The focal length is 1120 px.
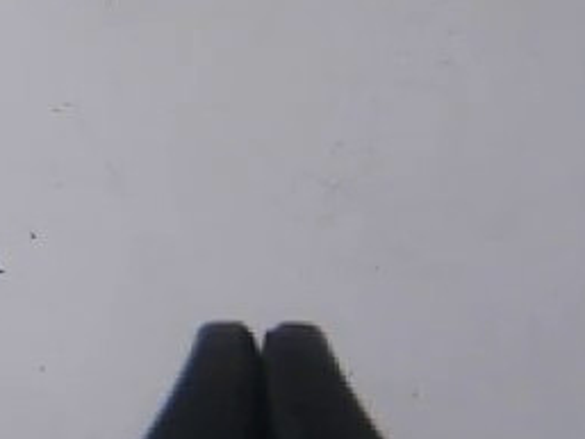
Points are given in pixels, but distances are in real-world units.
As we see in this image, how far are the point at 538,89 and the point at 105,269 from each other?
168mm

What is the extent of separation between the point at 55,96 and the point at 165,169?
0.054 m

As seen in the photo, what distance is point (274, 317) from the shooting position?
0.318 metres

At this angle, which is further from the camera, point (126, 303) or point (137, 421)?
point (126, 303)

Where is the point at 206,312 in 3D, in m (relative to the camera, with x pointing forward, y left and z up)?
(0.318, 0.024, -0.026)

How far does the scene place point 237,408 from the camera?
0.098 metres

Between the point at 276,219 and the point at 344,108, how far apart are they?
0.195 ft

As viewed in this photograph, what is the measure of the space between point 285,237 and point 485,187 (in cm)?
6.8

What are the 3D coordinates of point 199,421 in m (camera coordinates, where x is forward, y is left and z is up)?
(0.095, 0.008, -0.017)

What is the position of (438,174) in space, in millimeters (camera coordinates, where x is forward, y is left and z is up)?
(362, -47, 15)

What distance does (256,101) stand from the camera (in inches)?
15.18

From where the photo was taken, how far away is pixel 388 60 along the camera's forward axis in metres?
0.404

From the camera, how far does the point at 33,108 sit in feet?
1.240

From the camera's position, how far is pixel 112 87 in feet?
1.272

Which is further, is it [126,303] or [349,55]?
[349,55]

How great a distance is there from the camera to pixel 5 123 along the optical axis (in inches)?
14.64

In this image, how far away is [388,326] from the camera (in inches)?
12.49

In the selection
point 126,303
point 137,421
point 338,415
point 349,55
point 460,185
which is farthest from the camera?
point 349,55

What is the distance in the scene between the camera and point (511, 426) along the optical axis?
0.974 feet

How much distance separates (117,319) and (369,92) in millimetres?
130

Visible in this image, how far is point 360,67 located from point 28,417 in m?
0.178

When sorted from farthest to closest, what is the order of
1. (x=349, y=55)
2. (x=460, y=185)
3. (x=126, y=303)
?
(x=349, y=55)
(x=460, y=185)
(x=126, y=303)

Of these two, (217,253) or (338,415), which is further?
(217,253)
